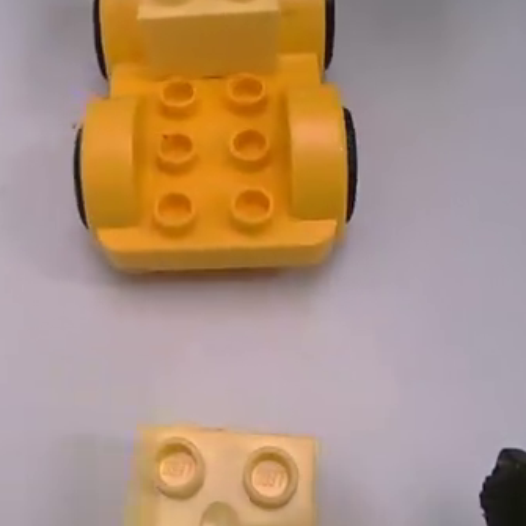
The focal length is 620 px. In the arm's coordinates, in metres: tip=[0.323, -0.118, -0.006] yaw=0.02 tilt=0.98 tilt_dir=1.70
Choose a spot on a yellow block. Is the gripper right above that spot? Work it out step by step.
Yellow block: at (211, 175)
Going straight down, the gripper lands at: (201, 493)
Offset right in the image ~ 0.003 m
Offset up in the image ~ 0.067 m
Image right, in the arm's axes = (cos(yaw), sin(yaw)) = (cos(0.02), sin(0.02)) = (1.000, 0.020)
Image up, in the arm's axes = (-sin(yaw), cos(yaw)) = (-0.020, 1.000)
Move = offset right * image right + offset up * image up = 0.003 * (1.000, 0.020) + 0.067 * (-0.020, 1.000) = (0.002, 0.067) m
Target = tip + move = (0.323, -0.118) + (0.002, 0.067) = (0.325, -0.051) m
Length of the move = sqrt(0.002**2 + 0.067**2) = 0.067 m
Lined up (within 0.02 m)? 0.067 >= 0.02, so no
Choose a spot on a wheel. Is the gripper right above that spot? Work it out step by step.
Wheel: at (77, 143)
Going straight down, the gripper lands at: (201, 493)
Offset right in the image ~ -0.026 m
Offset up in the image ~ 0.073 m
Image right, in the arm's axes = (cos(yaw), sin(yaw)) = (cos(0.02), sin(0.02)) = (1.000, 0.020)
Image up, in the arm's axes = (-sin(yaw), cos(yaw)) = (-0.020, 1.000)
Move = offset right * image right + offset up * image up = -0.026 * (1.000, 0.020) + 0.073 * (-0.020, 1.000) = (-0.027, 0.072) m
Target = tip + move = (0.323, -0.118) + (-0.027, 0.072) = (0.296, -0.046) m
Length of the move = sqrt((-0.027)**2 + 0.072**2) = 0.077 m
Lined up (within 0.02 m)? 0.077 >= 0.02, so no
